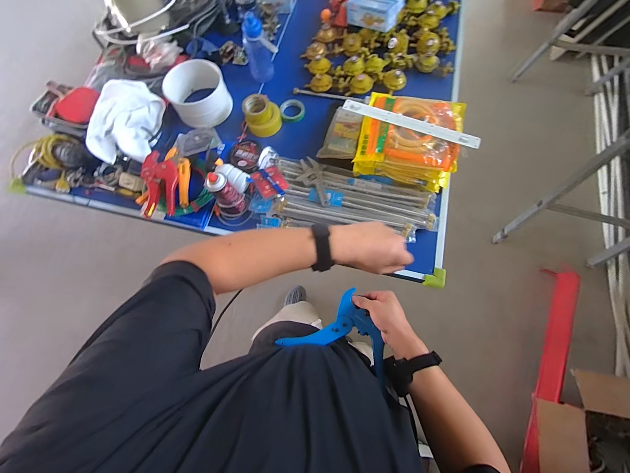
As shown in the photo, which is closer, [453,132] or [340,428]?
[340,428]

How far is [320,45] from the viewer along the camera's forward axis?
107.8 centimetres

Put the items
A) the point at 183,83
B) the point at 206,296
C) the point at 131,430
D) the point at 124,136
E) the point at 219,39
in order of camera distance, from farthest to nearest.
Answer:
1. the point at 219,39
2. the point at 183,83
3. the point at 124,136
4. the point at 206,296
5. the point at 131,430

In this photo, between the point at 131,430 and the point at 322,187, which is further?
the point at 322,187

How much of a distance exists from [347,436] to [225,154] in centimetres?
89.8

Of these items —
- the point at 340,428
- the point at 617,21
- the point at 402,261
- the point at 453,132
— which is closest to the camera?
the point at 340,428

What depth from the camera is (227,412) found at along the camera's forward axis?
10.32 inches

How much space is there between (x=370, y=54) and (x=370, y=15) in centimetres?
13.2

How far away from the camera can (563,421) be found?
1.184 meters

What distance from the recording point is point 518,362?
1509mm

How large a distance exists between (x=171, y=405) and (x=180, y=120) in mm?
1049

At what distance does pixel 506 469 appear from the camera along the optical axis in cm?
37.7

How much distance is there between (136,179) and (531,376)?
206.7cm

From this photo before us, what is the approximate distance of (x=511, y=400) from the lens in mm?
1491

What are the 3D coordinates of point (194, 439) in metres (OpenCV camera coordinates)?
(-0.102, 0.172, 0.226)

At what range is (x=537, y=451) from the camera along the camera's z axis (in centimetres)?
122.8

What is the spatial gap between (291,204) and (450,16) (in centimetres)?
111.0

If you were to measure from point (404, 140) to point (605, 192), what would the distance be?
5.850ft

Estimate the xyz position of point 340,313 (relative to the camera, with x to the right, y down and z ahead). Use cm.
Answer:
(5.4, 16.2, 56.3)

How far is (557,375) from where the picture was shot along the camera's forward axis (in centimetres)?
128.7

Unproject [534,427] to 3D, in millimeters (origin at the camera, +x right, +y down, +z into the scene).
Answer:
(1048, 913, 1272)

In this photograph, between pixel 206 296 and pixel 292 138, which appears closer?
pixel 206 296

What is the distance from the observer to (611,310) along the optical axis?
1548 mm
